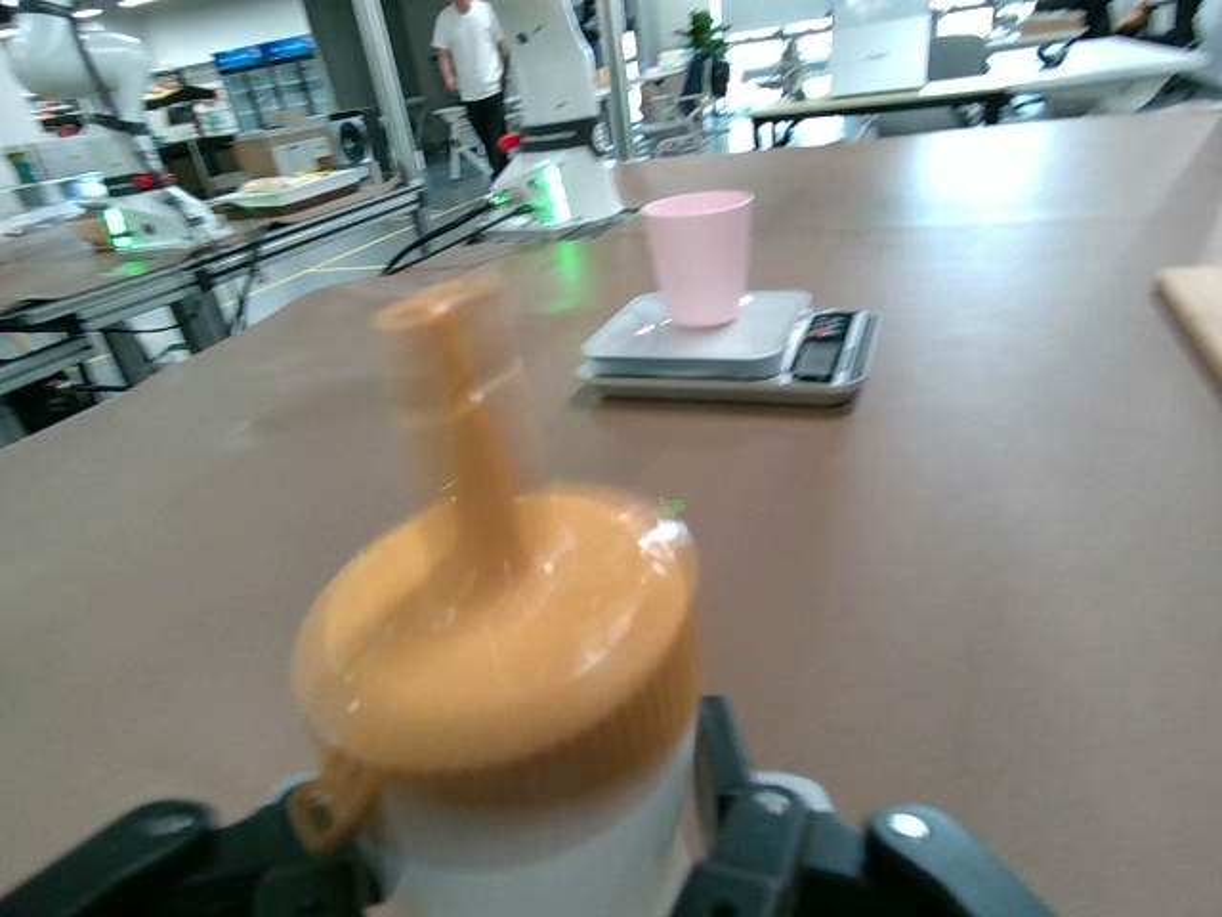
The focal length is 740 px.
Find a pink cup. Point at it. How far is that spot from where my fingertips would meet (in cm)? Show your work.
Where the fingertips would meet: pixel (567, 730), depth ≈ 16.4 cm
Pink cup: pixel (697, 230), depth ≈ 48.9 cm
Forward = object depth - fingertip depth = 48.9 - 16.4 = 32.5 cm
Right of the fingertips ≈ 6.5 cm
Down from the fingertips ≈ -21.3 cm
Total distance = √(forward² + right² + down²) = √(32.5² + 6.5² + (-21.3)²) = 39.4 cm
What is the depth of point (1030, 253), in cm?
72.2
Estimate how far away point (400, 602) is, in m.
0.092
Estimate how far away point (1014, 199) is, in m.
0.931
